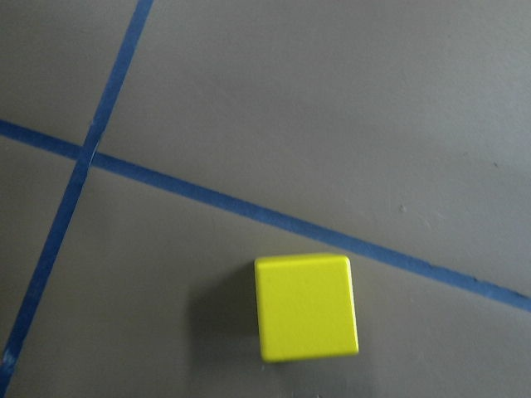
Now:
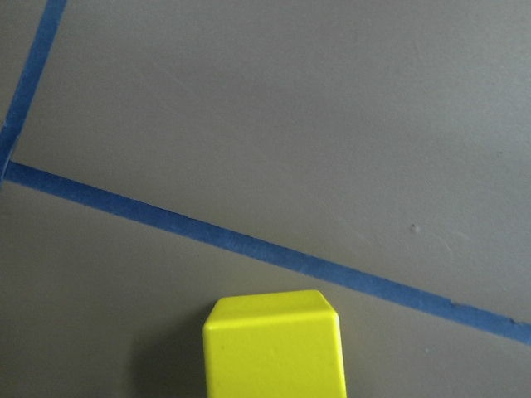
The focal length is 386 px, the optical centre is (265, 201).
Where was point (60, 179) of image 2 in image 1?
[134, 166]
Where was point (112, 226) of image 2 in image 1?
[174, 203]
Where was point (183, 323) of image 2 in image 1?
[228, 277]
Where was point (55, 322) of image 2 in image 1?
[128, 276]
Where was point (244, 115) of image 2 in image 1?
[275, 121]
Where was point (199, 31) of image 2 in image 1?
[242, 57]
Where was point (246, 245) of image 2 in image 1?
[276, 218]
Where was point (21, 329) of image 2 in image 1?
[102, 281]
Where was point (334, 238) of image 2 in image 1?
[342, 214]
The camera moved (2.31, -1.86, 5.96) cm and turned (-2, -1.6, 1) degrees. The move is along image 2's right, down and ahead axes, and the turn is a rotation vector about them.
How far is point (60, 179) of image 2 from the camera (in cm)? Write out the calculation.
Same point in image 1: (134, 166)
Lens distortion: small
Corrected for the turn = (134, 166) rotated by (2, 1.6, -1) degrees = (145, 155)
Disparity in x = 145 - 60 = 85 px
Pixels from centre = 145 - 265 = -120 px
Depth = (focal length · move right - pixels from centre · move ahead) / disparity = (386 · 2.31 - (-120) · 5.96) / 85 = (891.66 - (-715.2)) / 85 = 1606.86 / 85 = 18.9 cm
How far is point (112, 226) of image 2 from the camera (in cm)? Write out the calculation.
Same point in image 1: (174, 203)
Lens distortion: small
Corrected for the turn = (174, 203) rotated by (2, 1.6, -1) degrees = (185, 191)
Disparity in x = 185 - 112 = 73 px
Pixels from centre = 185 - 265 = -80 px
Depth = (focal length · move right - pixels from centre · move ahead) / disparity = (386 · 2.31 - (-80) · 5.96) / 73 = (891.66 - (-476.8)) / 73 = 1368.46 / 73 = 18.7 cm
